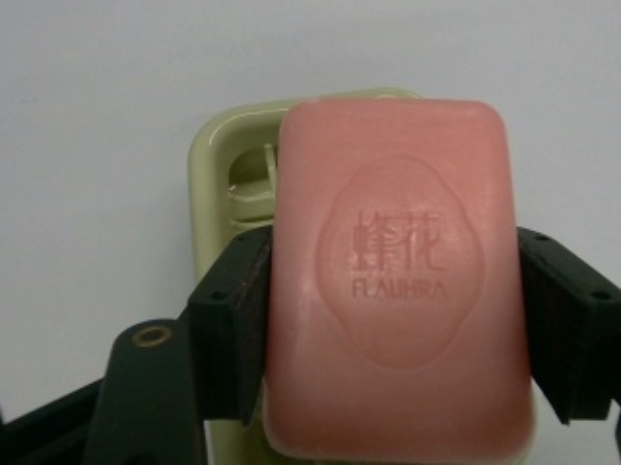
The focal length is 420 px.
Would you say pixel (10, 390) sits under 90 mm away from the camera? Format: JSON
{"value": false}
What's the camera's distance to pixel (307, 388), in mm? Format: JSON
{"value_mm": 77}
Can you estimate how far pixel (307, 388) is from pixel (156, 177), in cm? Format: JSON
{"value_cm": 12.1}
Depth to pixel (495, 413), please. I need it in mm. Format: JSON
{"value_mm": 74}
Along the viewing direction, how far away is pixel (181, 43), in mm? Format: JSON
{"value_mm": 191}
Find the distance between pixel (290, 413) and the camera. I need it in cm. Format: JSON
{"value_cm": 7.7}
